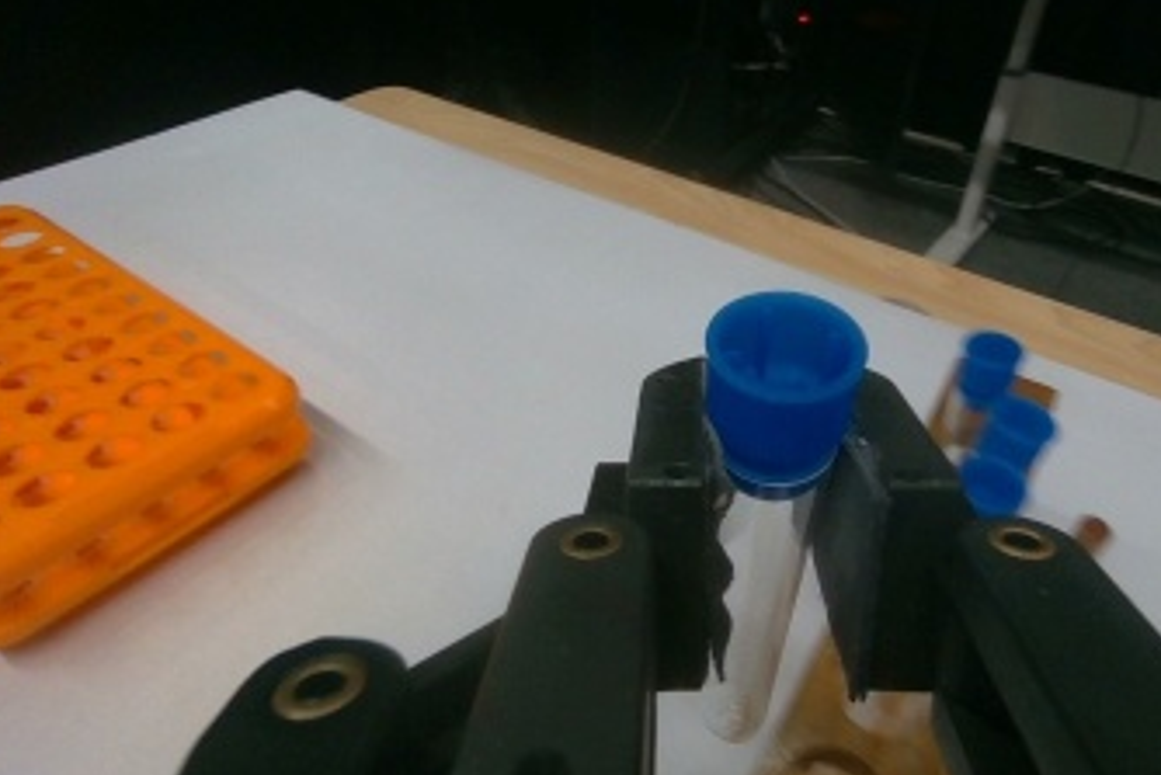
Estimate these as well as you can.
The blue cap at 787,345 is approximately 1.5cm in width.
The length of the blue cap at 787,345 is about 2.2cm.
A string stretched from the orange rack at 126,425 to the blue cap at 787,345 would measure 28.9cm.
